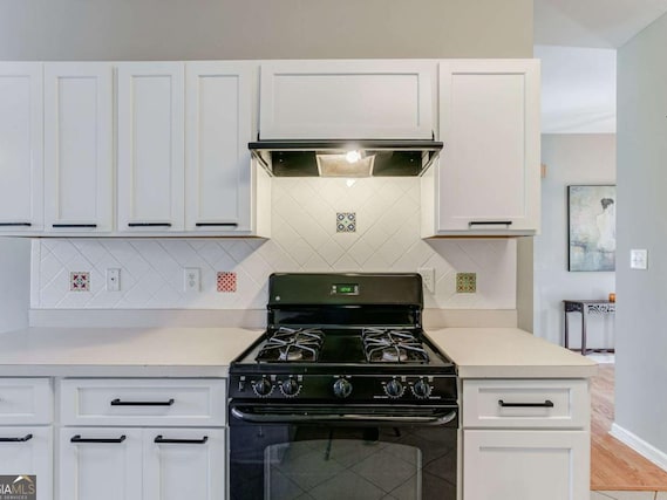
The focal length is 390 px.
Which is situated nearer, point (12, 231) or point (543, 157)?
point (12, 231)

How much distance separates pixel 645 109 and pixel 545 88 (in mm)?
1201

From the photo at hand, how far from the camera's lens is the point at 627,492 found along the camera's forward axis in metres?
2.12

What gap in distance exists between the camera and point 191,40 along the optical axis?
201cm

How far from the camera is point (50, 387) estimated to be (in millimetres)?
1388

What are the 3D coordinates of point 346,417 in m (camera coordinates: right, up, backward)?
(0.04, -0.56, -1.29)

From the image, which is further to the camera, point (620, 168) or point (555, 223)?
point (555, 223)

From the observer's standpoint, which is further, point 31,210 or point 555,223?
point 555,223

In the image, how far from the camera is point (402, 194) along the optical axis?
197 cm

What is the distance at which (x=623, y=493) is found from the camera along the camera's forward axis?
2.10 meters

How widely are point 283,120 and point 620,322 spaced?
2.70 meters

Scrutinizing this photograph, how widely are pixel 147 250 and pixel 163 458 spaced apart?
1020mm

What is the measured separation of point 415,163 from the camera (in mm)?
1770

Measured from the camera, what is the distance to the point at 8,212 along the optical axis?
1684 mm

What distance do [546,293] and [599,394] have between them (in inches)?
53.3

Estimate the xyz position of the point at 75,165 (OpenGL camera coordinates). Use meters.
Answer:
(-1.12, 0.37, -1.68)

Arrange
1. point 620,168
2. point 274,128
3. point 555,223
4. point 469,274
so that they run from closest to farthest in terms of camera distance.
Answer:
point 274,128, point 469,274, point 620,168, point 555,223

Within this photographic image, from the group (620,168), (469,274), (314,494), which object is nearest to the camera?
(314,494)

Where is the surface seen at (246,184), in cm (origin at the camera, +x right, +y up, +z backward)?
(-37, 28, -166)

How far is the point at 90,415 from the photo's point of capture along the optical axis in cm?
139

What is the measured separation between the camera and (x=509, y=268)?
6.41 feet

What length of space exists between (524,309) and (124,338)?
1925 mm

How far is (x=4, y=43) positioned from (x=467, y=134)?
242 centimetres
